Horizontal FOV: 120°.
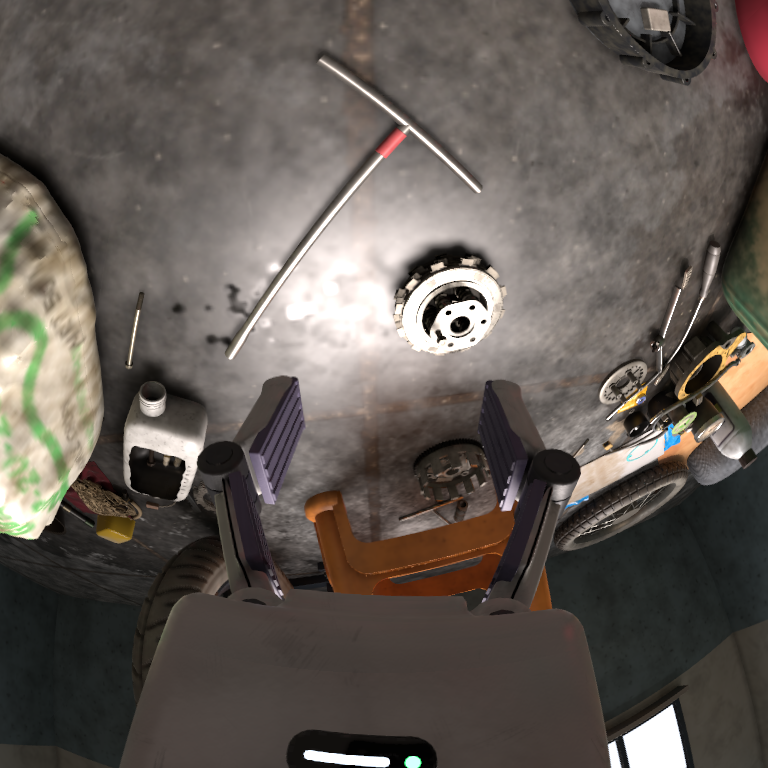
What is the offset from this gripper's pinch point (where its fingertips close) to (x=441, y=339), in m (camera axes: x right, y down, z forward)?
(0.051, -0.053, 0.199)

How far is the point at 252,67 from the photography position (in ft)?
0.616

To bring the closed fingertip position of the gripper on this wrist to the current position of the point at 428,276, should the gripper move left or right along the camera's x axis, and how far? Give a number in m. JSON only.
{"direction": "right", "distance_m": 0.039}

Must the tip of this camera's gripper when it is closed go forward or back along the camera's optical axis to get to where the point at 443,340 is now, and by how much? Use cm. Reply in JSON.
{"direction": "forward", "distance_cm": 19.9}

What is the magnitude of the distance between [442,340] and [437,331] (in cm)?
1.5

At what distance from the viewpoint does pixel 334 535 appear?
1.967 feet

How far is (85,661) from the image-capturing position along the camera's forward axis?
41.79 inches

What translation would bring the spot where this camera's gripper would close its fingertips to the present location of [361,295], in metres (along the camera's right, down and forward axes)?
(-0.025, -0.101, 0.223)

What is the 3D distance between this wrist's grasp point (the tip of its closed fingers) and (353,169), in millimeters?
230

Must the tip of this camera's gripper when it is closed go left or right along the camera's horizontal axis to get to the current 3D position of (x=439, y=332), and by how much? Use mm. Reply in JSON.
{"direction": "right", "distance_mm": 50}

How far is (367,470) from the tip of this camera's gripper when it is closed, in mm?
486

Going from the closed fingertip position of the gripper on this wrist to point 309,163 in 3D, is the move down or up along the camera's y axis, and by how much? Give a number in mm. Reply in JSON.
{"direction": "up", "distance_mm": 190}

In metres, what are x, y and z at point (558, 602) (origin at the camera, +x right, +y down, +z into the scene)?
(0.848, 1.061, 1.431)

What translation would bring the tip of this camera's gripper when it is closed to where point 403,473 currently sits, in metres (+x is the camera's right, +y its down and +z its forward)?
(0.032, 0.144, 0.495)

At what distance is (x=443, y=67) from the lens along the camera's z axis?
20.9 centimetres

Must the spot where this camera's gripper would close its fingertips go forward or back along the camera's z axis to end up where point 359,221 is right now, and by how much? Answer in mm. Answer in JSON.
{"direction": "forward", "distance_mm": 166}

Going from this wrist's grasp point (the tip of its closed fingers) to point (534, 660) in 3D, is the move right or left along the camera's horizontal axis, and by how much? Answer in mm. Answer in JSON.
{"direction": "right", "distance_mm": 20}

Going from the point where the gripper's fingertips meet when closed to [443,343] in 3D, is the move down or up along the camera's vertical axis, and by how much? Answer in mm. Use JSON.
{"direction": "up", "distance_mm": 50}
